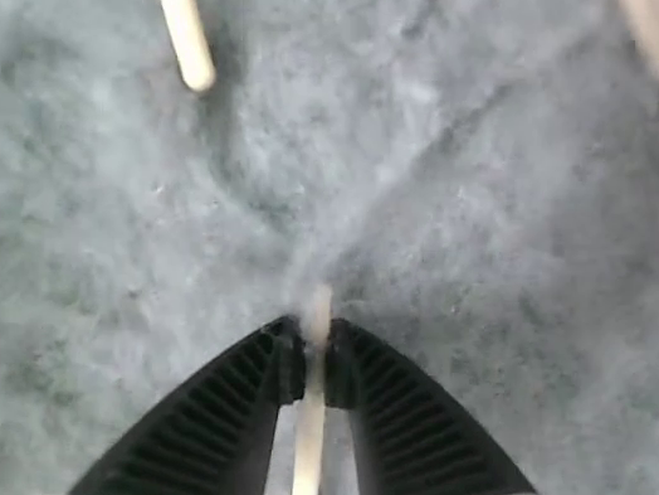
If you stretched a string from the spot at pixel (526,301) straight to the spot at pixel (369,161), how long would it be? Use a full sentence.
The 3D distance between the spot at pixel (526,301) and the spot at pixel (369,161) comes to 4.9 cm.
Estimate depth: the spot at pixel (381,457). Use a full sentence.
The range from the camera to the spot at pixel (381,457) is 9.1 cm.
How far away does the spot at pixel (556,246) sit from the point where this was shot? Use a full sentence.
Seen from the camera, the spot at pixel (556,246) lies at a depth of 12.5 cm.
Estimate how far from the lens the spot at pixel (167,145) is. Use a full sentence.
The spot at pixel (167,145) appears at a camera distance of 11.6 cm.
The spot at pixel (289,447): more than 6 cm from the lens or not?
Yes.
